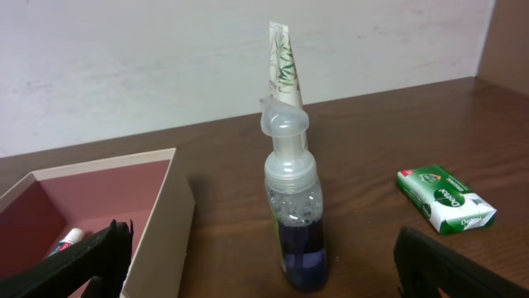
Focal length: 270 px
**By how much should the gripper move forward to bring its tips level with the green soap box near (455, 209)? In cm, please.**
approx. 15.2 cm

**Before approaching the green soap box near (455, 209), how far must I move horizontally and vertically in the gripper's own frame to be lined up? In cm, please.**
right 19.7 cm and down 10.0 cm

